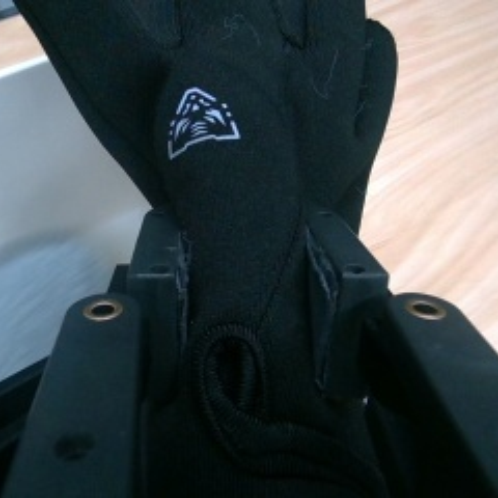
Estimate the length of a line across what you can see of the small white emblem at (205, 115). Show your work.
Physical size ≈ 1.5 cm
Edges: (168, 127), (229, 108)
Size in the image = √((229 − 168)² + (127 − 108)²) = 64 px
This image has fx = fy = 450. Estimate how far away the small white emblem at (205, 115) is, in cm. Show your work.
Distance = focal length × physical size / size in the image = 450 × 1.5 / 64 = 10.5 cm
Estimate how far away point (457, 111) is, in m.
0.396
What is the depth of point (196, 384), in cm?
8.6
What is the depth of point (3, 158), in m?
0.219
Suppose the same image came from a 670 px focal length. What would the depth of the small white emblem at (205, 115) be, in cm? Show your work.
Distance = focal length × physical size / size in the image = 670 × 1.5 / 64 = 15.7 cm
